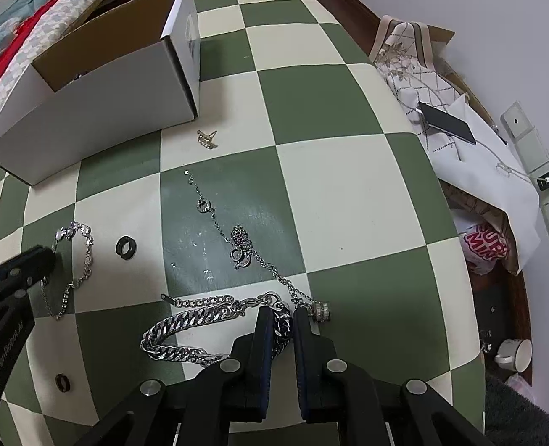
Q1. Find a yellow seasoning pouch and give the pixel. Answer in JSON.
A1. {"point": null}

Q2. Identify whichever of the phone and point (188,249) lies farther from the camera. Answer in JSON.
A2. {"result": "phone"}

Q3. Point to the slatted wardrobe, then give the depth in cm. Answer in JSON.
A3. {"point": null, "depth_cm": null}

Q4. what's the gap in depth from the box at (95,106) to point (88,220)
Answer in cm. Answer in JSON.
A4. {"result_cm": 2.3}

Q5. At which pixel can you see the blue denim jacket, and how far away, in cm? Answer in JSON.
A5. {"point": null, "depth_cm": null}

